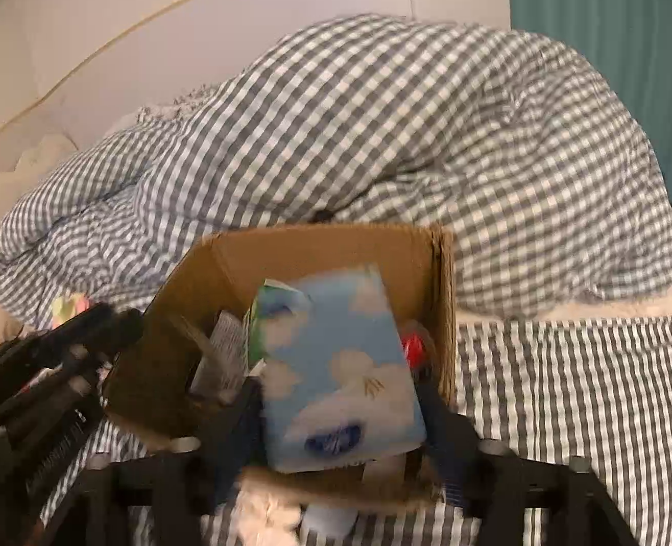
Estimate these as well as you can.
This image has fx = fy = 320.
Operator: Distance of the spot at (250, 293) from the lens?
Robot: 14.9 inches
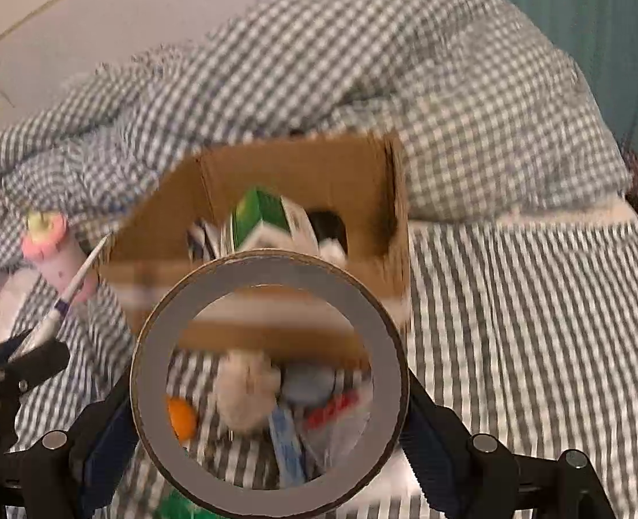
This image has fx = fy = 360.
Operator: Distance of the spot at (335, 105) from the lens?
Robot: 15.9 inches
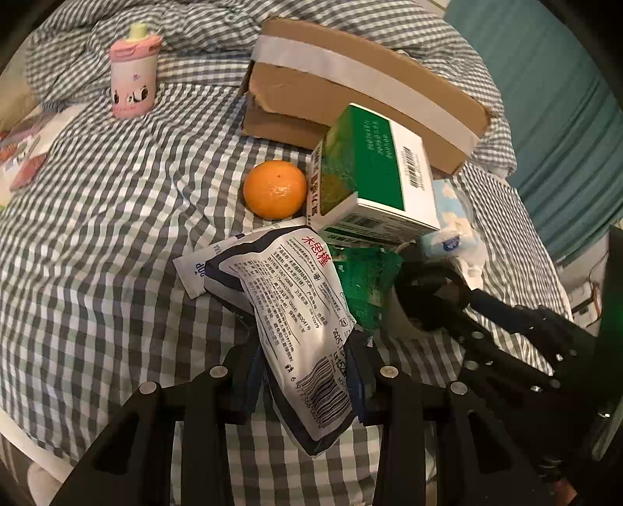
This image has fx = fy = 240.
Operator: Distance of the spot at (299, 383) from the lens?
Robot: 3.7 inches
